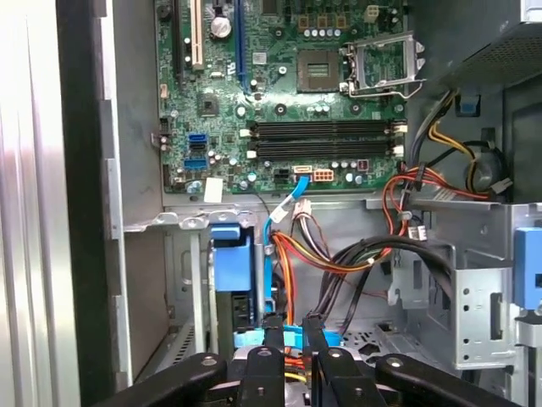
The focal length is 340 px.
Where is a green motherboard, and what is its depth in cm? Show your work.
Location: (257, 112)
Opposite edges: (158, 97), (400, 97)
Size in the image = 400 - 158 = 242 px
Real size: about 23.8 cm
Distance from the camera = focal length * real size / size in the image = 340 * 23.8 / 242 = 33.4 cm
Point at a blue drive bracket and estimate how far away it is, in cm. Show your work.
Location: (528, 237)
Opposite edges: (527, 227), (527, 309)
Size in the image = 309 - 227 = 82 px
Real size: about 4.6 cm
Distance from the camera = focal length * real size / size in the image = 340 * 4.6 / 82 = 19.1 cm
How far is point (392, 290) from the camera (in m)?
0.300
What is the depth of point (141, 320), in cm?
26.4
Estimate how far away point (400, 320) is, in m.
0.357
